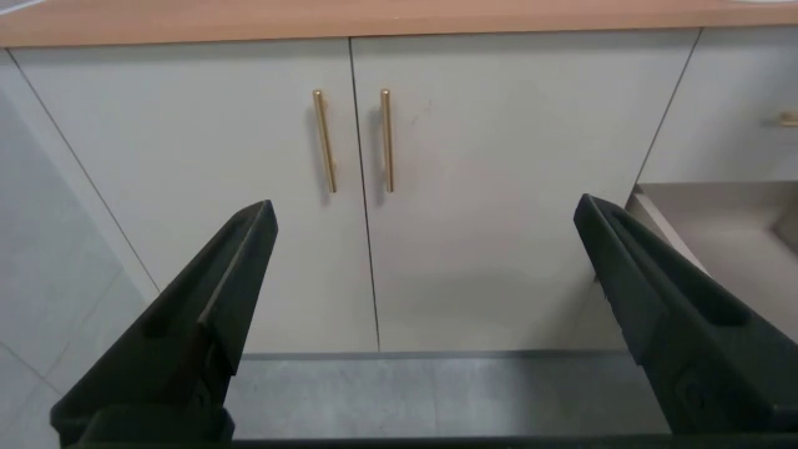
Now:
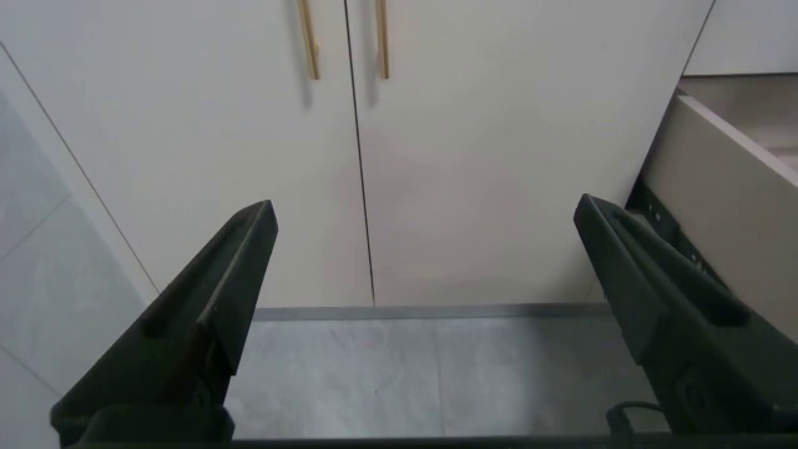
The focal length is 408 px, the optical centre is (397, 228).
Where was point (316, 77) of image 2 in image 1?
[333, 190]
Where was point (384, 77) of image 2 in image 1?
[390, 190]
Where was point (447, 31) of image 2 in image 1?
[441, 154]
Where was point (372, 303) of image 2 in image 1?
[377, 349]
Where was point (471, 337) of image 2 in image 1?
[465, 376]
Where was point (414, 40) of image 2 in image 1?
[415, 160]
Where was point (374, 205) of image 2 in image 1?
[380, 276]
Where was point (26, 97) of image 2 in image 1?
[92, 199]
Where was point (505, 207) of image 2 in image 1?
[493, 277]
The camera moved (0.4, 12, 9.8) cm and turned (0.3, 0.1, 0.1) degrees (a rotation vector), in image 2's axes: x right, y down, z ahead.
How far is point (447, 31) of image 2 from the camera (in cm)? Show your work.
Same point in image 1: (441, 154)
Lens distortion: small
Without the rotation = (441, 154) rotated by (-0.3, -0.1, -0.1) degrees = (440, 156)
Disparity in y = 156 − 31 = 125 px
Pixels from centre = 156 − 228 = -72 px
Depth = (focal length × move down − pixels from centre × move ahead) ÷ disparity = (408 × 12 − (-72) × 9.8) ÷ 125 = (4896 − (-705.6)) ÷ 125 = 5601.6 ÷ 125 = 44.8 cm
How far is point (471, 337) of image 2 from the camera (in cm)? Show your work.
Same point in image 1: (465, 376)
Lens distortion: small
Without the rotation = (465, 376) rotated by (-0.3, -0.1, -0.1) degrees = (465, 378)
Disparity in y = 378 − 337 = 41 px
Pixels from centre = 378 − 228 = 150 px
Depth = (focal length × move down − pixels from centre × move ahead) ÷ disparity = (408 × 12 − 150 × 9.8) ÷ 41 = (4896 − 1470) ÷ 41 = 3426 ÷ 41 = 83.6 cm
